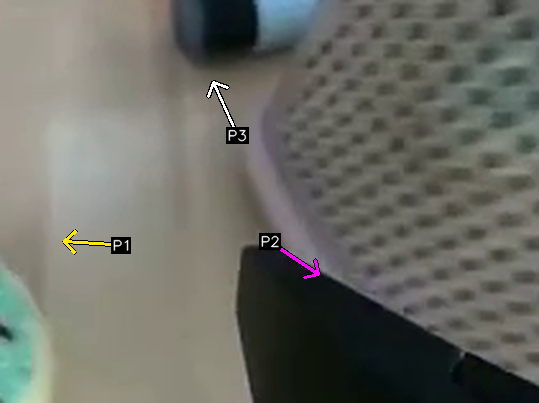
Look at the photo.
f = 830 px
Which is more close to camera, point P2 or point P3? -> point P2
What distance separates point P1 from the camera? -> 265 mm
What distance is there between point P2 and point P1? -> 179 mm
